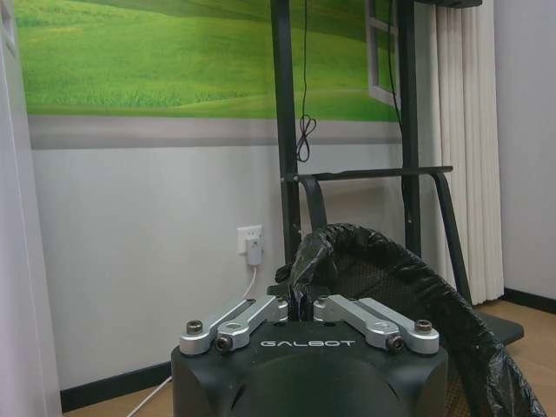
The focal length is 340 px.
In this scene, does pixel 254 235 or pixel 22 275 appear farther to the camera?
pixel 254 235

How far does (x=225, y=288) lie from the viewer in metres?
1.08

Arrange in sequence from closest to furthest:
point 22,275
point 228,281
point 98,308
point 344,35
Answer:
point 22,275, point 98,308, point 228,281, point 344,35

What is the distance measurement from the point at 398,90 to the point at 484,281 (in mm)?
845

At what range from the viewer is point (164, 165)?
97.8cm

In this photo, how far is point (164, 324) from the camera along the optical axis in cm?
100.1

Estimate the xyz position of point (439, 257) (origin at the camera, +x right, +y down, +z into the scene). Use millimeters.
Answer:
(606, 166, 1296)

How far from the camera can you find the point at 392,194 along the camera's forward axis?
136.5 cm

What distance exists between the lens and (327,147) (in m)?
1.22

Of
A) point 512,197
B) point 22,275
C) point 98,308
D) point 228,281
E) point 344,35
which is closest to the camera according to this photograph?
point 22,275

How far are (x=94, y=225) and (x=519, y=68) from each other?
1.61 m

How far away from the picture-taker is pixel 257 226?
1.11 m

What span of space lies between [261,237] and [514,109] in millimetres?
1147

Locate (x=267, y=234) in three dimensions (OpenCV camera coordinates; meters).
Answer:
(-0.041, 0.069, 1.131)

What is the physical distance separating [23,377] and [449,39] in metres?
1.53

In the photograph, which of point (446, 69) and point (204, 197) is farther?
point (446, 69)

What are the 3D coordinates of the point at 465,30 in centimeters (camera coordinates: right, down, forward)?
(70.9, -70.0, 129.5)

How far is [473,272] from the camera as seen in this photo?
1.37m

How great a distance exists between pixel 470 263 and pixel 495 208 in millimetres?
264

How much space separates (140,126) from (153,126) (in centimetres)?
3.4

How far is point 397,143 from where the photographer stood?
4.472 feet

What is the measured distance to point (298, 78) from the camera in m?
1.15

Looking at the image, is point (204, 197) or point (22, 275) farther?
point (204, 197)
